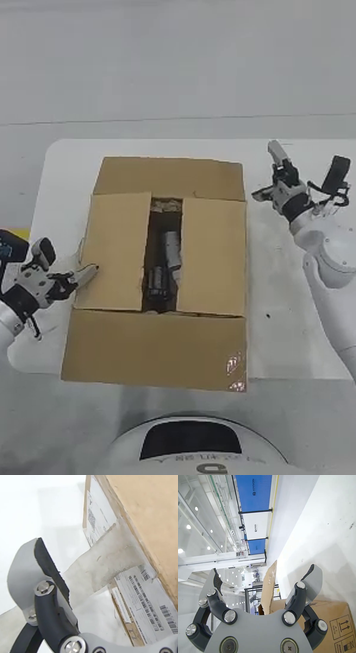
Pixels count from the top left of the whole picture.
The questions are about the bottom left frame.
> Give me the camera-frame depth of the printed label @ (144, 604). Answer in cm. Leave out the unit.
15.4
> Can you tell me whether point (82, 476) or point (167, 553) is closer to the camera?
point (167, 553)
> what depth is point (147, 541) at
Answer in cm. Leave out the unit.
12.1
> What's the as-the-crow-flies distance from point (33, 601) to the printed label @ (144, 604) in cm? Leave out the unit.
10.2
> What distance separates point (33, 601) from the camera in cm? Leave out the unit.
9.6
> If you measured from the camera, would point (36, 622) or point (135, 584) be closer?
point (36, 622)
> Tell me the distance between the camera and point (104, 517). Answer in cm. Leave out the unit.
18.2
